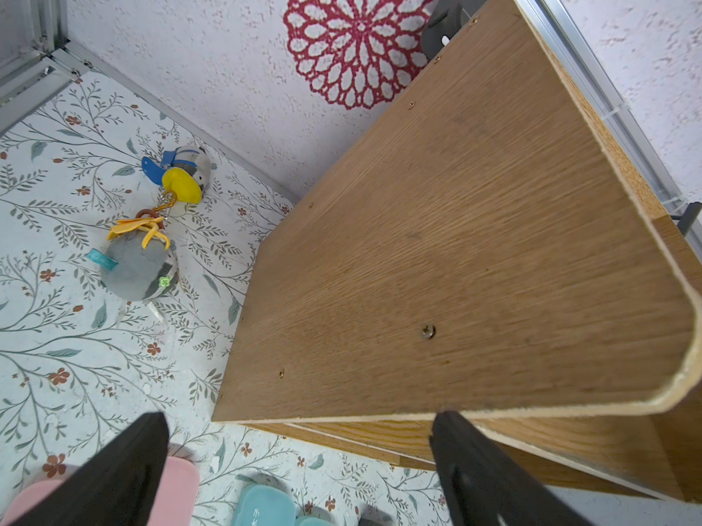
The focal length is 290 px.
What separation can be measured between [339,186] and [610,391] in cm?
25.5

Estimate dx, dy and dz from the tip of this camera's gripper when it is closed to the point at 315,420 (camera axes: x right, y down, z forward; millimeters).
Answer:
(-12, 51, 107)

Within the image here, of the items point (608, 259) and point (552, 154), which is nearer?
point (608, 259)

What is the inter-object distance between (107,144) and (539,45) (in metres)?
0.491

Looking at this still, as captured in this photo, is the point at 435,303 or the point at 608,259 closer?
the point at 608,259

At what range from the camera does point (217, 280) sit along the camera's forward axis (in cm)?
40.8

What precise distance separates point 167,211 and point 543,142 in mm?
427

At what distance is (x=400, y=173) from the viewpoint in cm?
22.9

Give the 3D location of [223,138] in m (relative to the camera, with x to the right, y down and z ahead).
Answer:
(-0.239, -0.218, 0.519)

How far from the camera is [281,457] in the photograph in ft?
1.248

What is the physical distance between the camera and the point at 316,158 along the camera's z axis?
54.0cm

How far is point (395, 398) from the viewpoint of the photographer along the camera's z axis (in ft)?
0.499

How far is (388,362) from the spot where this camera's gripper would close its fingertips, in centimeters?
7.8

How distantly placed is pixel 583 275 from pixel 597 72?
0.428 metres

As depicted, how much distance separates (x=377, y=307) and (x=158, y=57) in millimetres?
511

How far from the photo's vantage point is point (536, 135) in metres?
0.155

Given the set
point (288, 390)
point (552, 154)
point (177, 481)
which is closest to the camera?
point (552, 154)

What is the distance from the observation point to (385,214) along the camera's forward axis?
0.734 feet

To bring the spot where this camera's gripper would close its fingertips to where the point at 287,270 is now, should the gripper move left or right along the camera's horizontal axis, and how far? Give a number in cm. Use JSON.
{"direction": "left", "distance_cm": 6.2}

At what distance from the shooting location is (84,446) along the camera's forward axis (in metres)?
0.257

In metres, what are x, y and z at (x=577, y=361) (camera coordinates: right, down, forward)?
(0.072, 0.030, 0.107)

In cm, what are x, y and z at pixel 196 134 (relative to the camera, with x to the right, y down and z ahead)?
(-26.9, -21.0, 47.7)

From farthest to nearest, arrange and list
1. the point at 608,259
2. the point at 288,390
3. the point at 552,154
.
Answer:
the point at 288,390, the point at 552,154, the point at 608,259

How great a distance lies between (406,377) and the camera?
0.152 m

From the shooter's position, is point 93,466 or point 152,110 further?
point 152,110

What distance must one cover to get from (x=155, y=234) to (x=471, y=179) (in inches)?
12.43

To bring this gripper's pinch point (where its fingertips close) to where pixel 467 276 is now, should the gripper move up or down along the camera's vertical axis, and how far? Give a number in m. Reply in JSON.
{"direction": "up", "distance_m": 0.044}
